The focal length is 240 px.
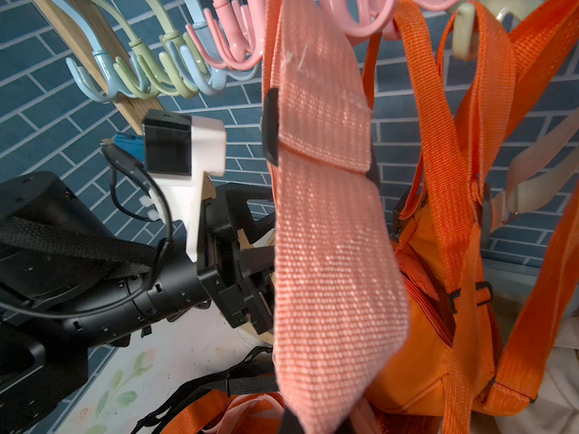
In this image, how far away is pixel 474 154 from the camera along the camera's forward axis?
14.7cm

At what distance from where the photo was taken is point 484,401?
216 mm

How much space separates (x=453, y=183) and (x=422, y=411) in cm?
25.8

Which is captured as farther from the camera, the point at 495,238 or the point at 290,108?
the point at 495,238

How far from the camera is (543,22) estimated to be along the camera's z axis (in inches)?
4.69

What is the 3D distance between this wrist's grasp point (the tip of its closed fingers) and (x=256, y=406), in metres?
0.446

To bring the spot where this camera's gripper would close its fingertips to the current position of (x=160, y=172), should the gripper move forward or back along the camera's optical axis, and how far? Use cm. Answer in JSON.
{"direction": "forward", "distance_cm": 8.1}

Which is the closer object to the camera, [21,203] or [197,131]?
[21,203]

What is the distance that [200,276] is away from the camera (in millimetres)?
176

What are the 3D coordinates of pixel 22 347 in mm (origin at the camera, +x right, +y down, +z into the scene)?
(-160, 73, 158)

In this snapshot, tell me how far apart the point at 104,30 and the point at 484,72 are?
1.151 feet

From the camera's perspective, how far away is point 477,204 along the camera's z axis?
14.9 centimetres

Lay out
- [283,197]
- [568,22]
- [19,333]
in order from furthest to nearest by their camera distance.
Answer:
[19,333] > [568,22] > [283,197]

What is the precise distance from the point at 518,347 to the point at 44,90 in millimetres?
834

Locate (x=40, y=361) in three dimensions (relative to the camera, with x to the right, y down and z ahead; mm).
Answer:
(-150, 81, 158)

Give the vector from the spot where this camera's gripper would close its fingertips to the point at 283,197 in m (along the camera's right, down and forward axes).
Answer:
(-0.010, -0.058, -0.028)

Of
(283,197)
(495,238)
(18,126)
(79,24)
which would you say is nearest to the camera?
(283,197)

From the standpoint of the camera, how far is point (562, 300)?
0.476ft

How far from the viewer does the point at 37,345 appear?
160 mm

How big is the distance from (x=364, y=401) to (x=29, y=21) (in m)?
0.786

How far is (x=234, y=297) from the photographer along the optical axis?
18.5cm

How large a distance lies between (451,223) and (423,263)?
0.217 metres

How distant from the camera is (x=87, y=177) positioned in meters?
0.614

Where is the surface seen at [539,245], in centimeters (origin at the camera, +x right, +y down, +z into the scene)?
(46.3, 4.9, 41.4)

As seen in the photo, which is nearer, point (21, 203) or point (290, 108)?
point (290, 108)

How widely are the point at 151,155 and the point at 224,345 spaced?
501mm

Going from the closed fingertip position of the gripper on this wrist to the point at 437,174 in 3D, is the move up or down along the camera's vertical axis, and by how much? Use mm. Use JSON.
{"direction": "up", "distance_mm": 80}
